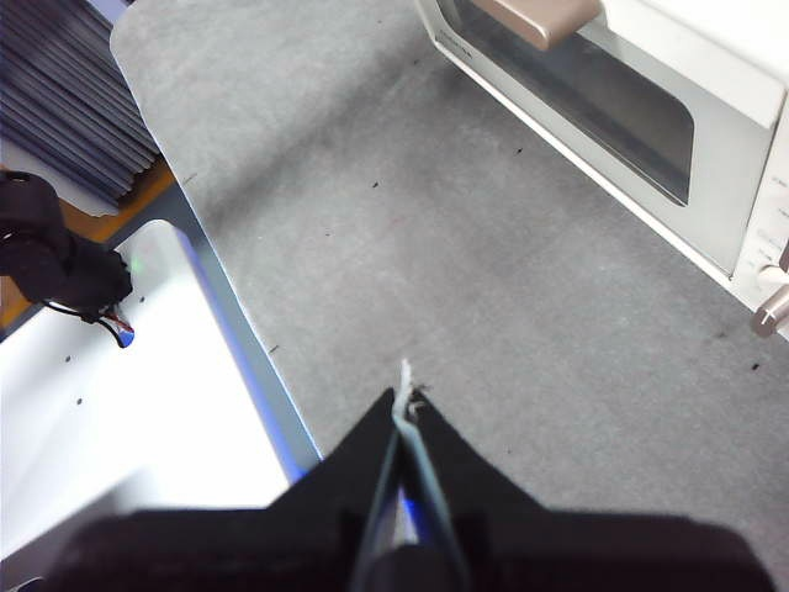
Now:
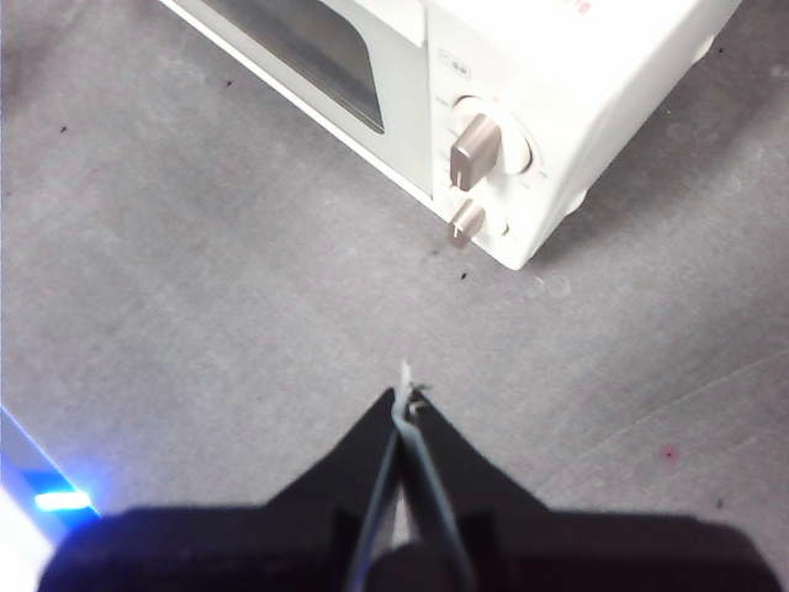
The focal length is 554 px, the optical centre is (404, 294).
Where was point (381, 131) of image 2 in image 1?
[681, 203]
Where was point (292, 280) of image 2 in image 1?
[556, 341]
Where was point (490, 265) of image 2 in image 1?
[788, 359]
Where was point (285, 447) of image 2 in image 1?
hidden
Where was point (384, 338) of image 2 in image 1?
[649, 418]
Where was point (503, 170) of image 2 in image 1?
out of view
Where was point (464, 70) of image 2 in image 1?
out of view
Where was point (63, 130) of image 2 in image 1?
[375, 185]
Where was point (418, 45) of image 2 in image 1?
[765, 125]
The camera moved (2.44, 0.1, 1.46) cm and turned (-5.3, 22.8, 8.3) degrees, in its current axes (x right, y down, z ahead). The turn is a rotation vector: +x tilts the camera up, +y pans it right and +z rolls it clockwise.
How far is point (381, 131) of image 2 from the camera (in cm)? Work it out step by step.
Match in image 1: (681, 203)
Lens distortion: small
Without the rotation = (681, 203) rotated by (5.3, -22.8, -8.3) degrees = (426, 140)
Shift in x = 426 − 381 = 45 px
Pixels from centre = 426 − 404 = 22 px
Depth = (focal length × move right − pixels from centre × move ahead) ÷ shift = (554 × 2.44 − 22 × 1.46) ÷ 45 = (1351.76 − 32.12) ÷ 45 = 1319.64 ÷ 45 = 29.3 cm
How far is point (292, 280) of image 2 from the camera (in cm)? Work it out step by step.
Match in image 1: (556, 341)
Lens distortion: small
Without the rotation = (556, 341) rotated by (5.3, -22.8, -8.3) degrees = (333, 283)
Shift in x = 333 − 292 = 41 px
Pixels from centre = 333 − 404 = -71 px
Depth = (focal length × move right − pixels from centre × move ahead) ÷ shift = (554 × 2.44 − (-71) × 1.46) ÷ 41 = (1351.76 − (-103.66)) ÷ 41 = 1455.42 ÷ 41 = 35.5 cm
